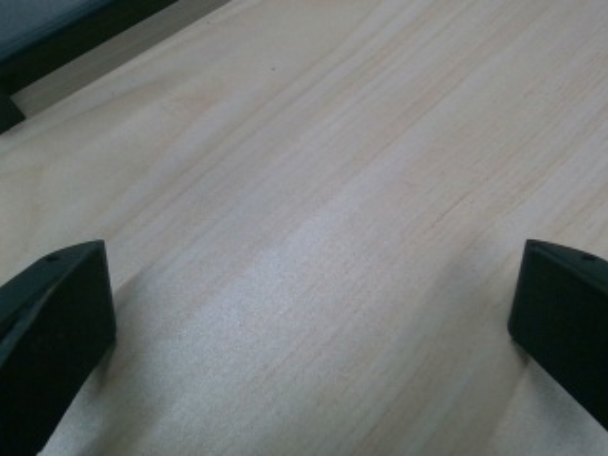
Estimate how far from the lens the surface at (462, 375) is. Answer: 11.6 centimetres from the camera.
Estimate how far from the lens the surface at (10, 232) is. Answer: 12.2 centimetres from the camera.
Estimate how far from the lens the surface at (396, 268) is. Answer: 12.9 centimetres from the camera.
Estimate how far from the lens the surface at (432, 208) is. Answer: 14.0 centimetres from the camera.
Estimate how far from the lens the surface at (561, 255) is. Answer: 8.5 centimetres from the camera.
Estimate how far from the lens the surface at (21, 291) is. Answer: 6.5 centimetres from the camera.
